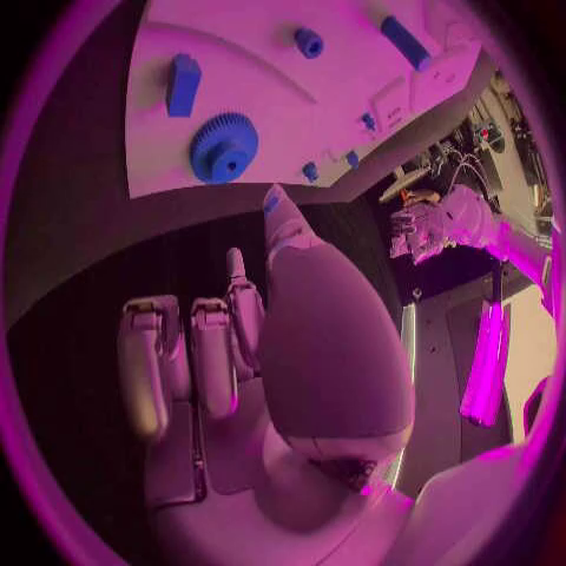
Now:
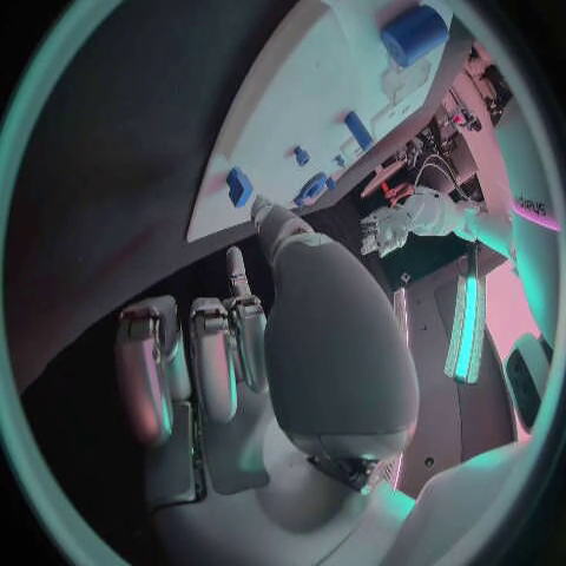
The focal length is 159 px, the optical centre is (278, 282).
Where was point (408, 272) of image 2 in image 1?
[421, 288]
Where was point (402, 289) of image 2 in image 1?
[412, 305]
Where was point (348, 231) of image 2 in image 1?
[362, 235]
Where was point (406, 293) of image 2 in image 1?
[416, 309]
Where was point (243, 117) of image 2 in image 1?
out of view
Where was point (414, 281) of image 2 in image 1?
[426, 298]
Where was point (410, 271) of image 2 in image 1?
[424, 287]
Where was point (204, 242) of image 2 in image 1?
[166, 205]
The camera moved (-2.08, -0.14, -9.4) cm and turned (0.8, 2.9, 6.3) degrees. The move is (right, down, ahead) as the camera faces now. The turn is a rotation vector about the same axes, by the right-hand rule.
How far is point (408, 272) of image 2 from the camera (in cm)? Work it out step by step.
Match in image 1: (421, 288)
Lens distortion: too large to triangulate
Depth by eye ≈ 225.4 cm
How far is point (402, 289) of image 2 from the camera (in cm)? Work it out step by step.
Match in image 1: (412, 305)
Lens distortion: too large to triangulate
Depth by eye ≈ 233.3 cm
